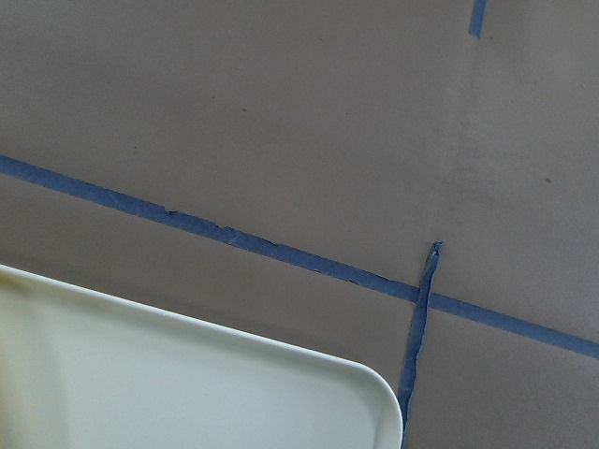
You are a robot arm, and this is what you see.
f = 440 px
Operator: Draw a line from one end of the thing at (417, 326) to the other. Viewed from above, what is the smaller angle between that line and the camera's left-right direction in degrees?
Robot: 76
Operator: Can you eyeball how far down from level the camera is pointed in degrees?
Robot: 72
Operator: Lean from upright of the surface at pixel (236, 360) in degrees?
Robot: 88
